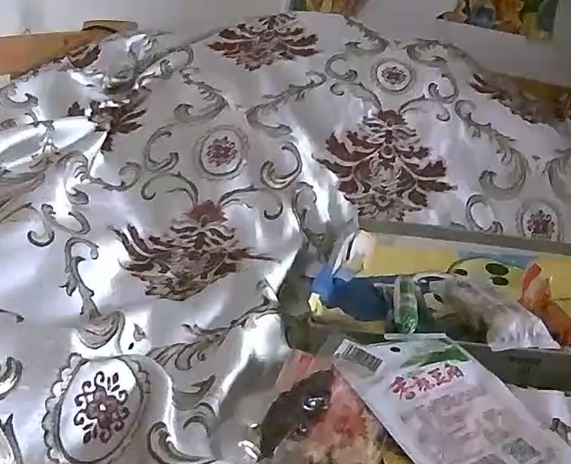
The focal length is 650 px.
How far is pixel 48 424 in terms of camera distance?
33.5cm

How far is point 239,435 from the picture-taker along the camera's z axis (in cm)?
35.2

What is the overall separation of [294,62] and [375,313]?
1.478ft

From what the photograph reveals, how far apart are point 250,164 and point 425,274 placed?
0.237 m

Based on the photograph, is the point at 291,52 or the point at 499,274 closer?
the point at 499,274

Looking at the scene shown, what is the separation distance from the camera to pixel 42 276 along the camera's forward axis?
469mm

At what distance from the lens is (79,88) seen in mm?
848

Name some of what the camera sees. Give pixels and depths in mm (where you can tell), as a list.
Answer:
- green tube [404,309]: 480 mm
- bedspread [67,279]: 486 mm
- white snack packet [456,428]: 383 mm
- blue packet [345,296]
- darker printed snack bag [315,422]: 370 mm

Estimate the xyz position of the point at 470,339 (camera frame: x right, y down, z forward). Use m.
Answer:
(0.148, 0.085, 0.505)

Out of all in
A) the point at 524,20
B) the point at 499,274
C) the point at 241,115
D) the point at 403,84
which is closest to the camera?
the point at 499,274

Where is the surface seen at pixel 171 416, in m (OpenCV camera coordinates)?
(-0.067, 0.103, 0.359)

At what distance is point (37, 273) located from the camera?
46.7cm

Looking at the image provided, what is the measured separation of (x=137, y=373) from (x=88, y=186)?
1.075 feet

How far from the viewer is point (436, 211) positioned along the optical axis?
0.747 meters

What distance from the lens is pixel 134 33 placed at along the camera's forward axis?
1.023m

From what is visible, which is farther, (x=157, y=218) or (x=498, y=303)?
(x=157, y=218)

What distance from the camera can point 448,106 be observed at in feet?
2.837

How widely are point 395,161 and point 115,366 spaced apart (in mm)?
504
